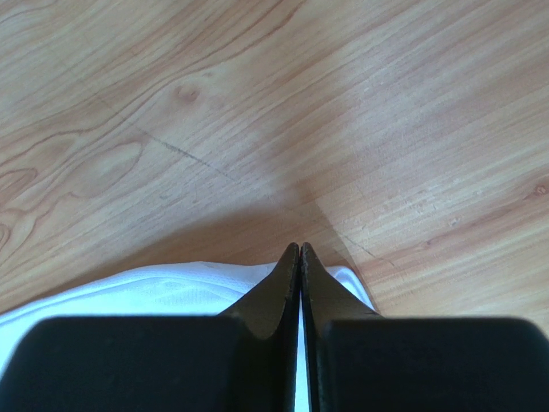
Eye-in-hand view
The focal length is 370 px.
Input: what is distance of the point at (544, 228) to the camera
Answer in centimeters. A rough figure will do.
Output: Somewhere near 16 cm.
Input: depth from camera for the point at (40, 208)
Answer in centimeters. A rough figure will do.
Output: Estimated at 18 cm.
Input: Find the real distance, not the image one, between the point at (246, 149) and the point at (122, 344). Answer in centimeters. A rough figure will do.
Output: About 13 cm apart.
Input: From the camera's viewpoint, is the point at (246, 149) closer in than the point at (122, 344)?
Output: nope
